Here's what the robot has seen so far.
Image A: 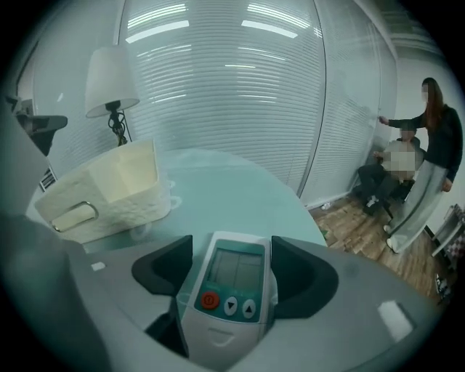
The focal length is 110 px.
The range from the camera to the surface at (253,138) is 53.1 cm.
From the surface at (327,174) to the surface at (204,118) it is 104.4 cm.
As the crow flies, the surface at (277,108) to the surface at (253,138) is 19.8 cm.
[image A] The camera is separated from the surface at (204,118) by 43.7 cm.
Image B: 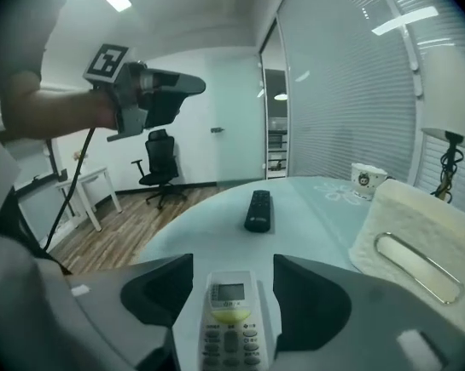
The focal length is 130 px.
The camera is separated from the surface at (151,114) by 19.5 cm.
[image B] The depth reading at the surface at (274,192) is 35.2 cm.
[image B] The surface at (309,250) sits 15.7 cm from the camera.
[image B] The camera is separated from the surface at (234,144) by 208.7 cm.
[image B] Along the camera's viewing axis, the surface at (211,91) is 176.3 cm out.
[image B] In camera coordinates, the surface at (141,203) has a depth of 188.5 cm.
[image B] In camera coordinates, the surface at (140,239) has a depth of 112.8 cm.
